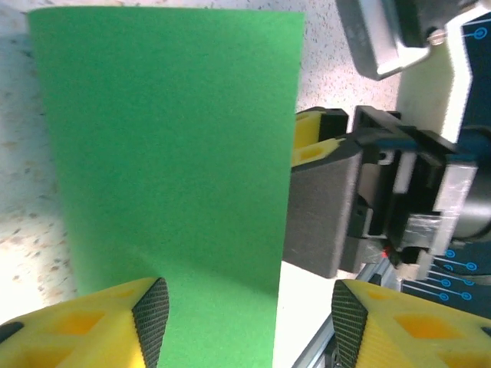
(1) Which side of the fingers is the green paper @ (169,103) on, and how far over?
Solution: Estimate: 0.022 meters to the left.
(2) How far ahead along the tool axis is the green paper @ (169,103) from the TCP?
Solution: The green paper @ (169,103) is 0.015 meters ahead.
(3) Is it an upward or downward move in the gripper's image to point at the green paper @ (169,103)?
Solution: Camera frame says up.
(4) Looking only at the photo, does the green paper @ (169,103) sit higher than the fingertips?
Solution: Yes.
